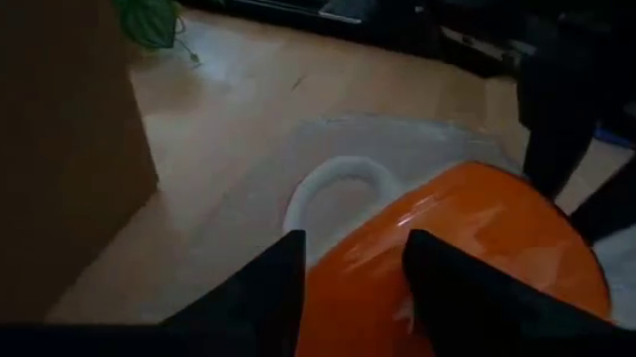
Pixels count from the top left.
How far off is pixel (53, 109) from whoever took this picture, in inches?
It's about 5.7 inches away.

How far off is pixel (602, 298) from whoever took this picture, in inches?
It's about 4.2 inches away.

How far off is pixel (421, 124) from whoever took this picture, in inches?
It's about 11.9 inches away.

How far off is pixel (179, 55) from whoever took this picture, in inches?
It's about 13.4 inches away.

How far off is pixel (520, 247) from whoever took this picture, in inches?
It's about 4.2 inches away.

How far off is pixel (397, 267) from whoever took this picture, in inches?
It's about 4.0 inches away.

